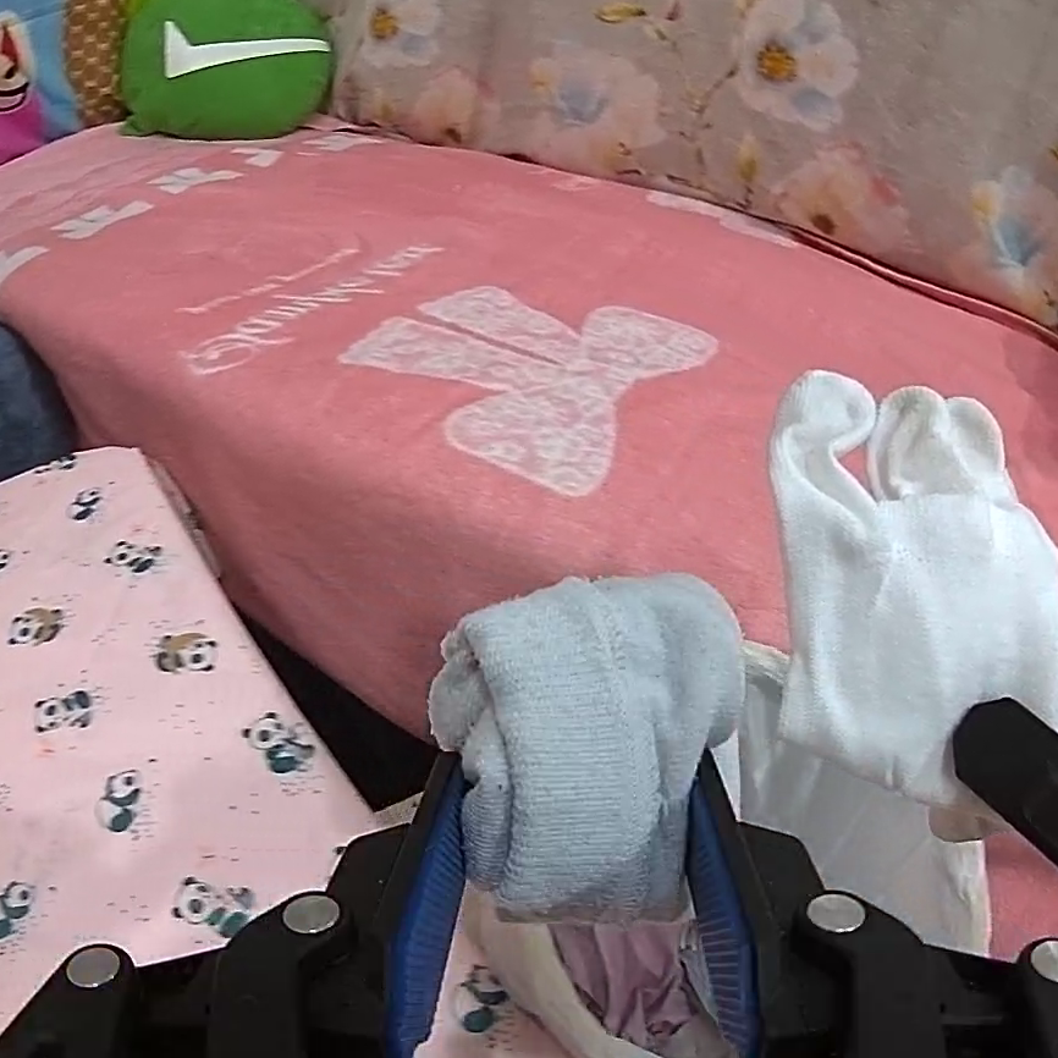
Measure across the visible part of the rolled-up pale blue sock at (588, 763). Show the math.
Actual size ≈ 5.2 cm
Edge pixels: (581, 579), (595, 922)
Size in pixels = sqrt((595 - 581)^2 + (922 - 579)^2) = 343 px
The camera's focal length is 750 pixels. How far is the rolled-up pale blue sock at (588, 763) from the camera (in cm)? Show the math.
Depth = focal length * actual size / size in pixels = 750 * 5.2 / 343 = 11.4 cm
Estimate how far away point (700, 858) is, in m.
0.10
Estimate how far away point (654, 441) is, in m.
0.49
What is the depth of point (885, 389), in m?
0.61
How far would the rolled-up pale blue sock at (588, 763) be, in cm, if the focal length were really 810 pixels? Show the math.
Depth = focal length * actual size / size in pixels = 810 * 5.2 / 343 = 12.3 cm
